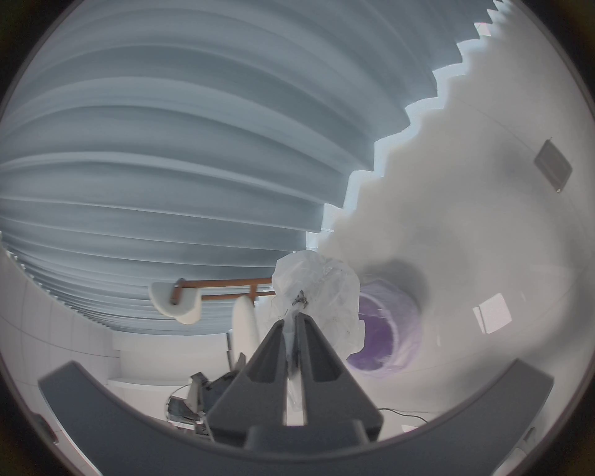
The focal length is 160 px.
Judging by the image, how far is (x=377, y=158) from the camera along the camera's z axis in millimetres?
614

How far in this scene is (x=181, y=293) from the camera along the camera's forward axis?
1.501 ft

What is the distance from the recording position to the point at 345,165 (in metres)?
0.642

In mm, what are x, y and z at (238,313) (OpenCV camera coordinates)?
(-247, 314, 622)

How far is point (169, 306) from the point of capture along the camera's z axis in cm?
38.9

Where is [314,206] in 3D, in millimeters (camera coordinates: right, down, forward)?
(89, -171, 816)

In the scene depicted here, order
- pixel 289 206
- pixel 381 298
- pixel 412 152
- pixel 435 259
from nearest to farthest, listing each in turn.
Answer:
pixel 381 298, pixel 435 259, pixel 412 152, pixel 289 206

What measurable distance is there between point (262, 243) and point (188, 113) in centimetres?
64.2

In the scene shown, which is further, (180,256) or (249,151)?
(180,256)

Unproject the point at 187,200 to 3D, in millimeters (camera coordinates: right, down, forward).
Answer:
(-403, -145, 512)

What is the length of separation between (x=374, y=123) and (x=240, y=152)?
49.7cm

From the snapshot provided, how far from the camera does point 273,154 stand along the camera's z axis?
0.509 meters

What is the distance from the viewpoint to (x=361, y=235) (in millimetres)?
669

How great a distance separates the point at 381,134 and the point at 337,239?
0.517 meters

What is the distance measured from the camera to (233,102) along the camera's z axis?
1.041ft

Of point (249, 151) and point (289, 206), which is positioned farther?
point (289, 206)

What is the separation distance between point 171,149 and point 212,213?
27.4 cm

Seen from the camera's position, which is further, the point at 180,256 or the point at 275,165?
the point at 180,256

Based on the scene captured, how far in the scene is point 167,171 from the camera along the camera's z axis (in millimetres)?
455

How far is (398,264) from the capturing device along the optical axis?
515 millimetres

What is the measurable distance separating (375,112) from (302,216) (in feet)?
1.768

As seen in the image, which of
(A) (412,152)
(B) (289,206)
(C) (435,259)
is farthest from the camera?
(B) (289,206)

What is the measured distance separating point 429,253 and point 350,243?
349 millimetres
